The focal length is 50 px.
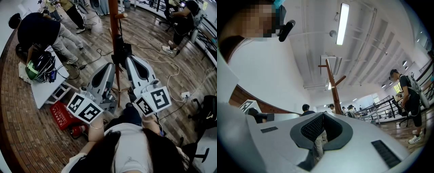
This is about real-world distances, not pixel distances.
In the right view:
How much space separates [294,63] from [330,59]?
4.279 feet

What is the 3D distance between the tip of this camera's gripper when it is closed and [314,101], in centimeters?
413.1

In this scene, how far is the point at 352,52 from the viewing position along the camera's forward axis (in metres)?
1.955

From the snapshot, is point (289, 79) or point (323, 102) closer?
point (289, 79)

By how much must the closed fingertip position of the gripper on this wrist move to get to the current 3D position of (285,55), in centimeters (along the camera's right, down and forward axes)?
(-102.3, -85.3, 86.9)

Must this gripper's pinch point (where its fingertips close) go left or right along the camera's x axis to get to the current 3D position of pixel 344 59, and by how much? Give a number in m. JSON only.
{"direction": "right", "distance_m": 0.941}

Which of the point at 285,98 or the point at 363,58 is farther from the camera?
the point at 363,58

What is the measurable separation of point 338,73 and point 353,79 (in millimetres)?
1808

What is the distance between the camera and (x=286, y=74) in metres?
1.099

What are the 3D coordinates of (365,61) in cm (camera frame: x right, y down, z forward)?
(250.1, -156.7, 248.4)

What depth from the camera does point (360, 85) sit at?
3.768m

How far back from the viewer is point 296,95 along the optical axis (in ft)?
5.573

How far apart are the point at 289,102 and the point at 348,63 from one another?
10.039 feet

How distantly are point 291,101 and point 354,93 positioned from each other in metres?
4.753

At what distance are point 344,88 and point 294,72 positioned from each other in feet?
13.333

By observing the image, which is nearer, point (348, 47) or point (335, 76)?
point (348, 47)

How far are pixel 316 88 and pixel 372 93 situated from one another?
5.803 metres

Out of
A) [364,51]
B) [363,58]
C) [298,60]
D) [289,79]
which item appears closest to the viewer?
[289,79]

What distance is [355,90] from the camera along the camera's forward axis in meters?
4.438

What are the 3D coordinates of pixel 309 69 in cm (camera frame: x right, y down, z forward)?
(-73.7, -77.1, 221.7)

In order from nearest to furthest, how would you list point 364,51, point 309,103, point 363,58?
point 364,51 → point 363,58 → point 309,103

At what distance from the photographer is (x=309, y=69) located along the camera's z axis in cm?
219.8

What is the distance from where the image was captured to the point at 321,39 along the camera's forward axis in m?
1.364

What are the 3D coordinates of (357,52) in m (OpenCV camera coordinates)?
(1.514, -1.635, 1.950)

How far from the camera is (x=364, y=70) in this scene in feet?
10.314

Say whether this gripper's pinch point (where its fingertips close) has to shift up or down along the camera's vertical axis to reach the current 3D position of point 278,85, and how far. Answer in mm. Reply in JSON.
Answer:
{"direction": "up", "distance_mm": 78}

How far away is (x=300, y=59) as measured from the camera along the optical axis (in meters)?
1.696
